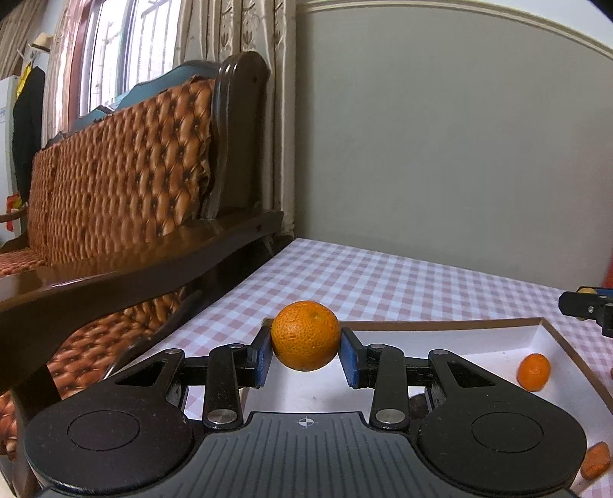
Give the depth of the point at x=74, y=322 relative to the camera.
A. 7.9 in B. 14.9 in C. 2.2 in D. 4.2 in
A
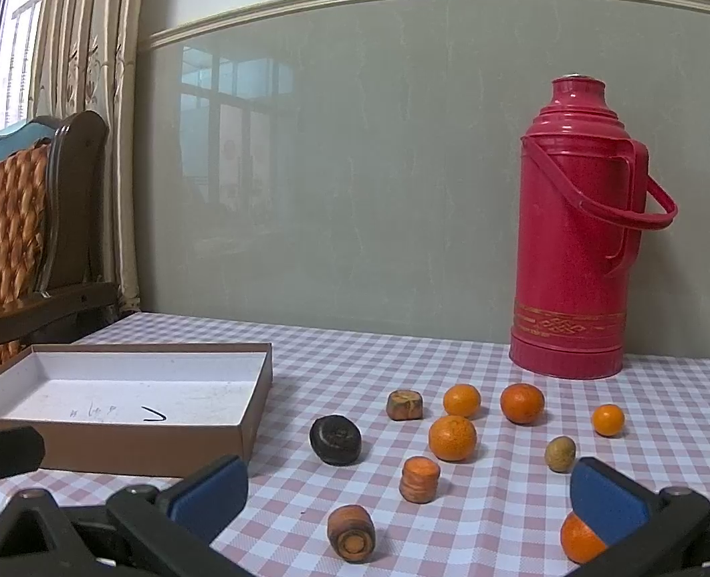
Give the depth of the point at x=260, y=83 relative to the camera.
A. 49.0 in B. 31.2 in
B
